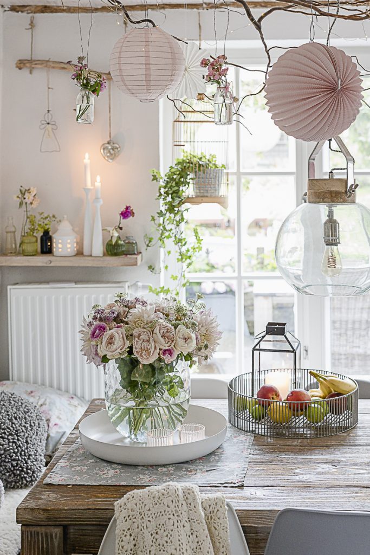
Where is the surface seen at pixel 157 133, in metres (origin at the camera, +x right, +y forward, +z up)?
(-0.14, 3.21, 0.74)

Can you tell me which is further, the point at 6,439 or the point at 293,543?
the point at 6,439

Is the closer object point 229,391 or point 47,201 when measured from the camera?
point 229,391

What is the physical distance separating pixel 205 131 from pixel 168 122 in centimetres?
21

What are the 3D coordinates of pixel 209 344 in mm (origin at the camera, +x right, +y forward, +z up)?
(68, 1735, -186)

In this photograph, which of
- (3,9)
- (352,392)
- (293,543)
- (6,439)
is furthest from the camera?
(3,9)

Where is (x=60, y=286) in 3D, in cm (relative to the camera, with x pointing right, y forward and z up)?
(-63, 315, -5)

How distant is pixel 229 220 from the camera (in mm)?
3422

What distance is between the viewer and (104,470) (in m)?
1.63

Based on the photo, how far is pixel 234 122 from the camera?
3.36 meters

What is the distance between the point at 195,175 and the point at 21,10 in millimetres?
1213

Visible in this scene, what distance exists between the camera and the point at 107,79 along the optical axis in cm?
314

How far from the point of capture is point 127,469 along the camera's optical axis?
1.64 m

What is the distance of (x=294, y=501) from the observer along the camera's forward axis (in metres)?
1.44

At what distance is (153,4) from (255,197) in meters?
1.12

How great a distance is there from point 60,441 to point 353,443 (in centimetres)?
135

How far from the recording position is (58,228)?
10.4 feet

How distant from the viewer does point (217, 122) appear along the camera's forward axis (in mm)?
2045

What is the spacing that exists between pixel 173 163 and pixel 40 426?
1.55 metres

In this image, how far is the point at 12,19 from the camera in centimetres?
318

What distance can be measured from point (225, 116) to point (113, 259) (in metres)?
1.23

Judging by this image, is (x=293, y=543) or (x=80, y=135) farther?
(x=80, y=135)

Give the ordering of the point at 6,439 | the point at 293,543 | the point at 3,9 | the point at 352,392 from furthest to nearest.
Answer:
1. the point at 3,9
2. the point at 6,439
3. the point at 352,392
4. the point at 293,543
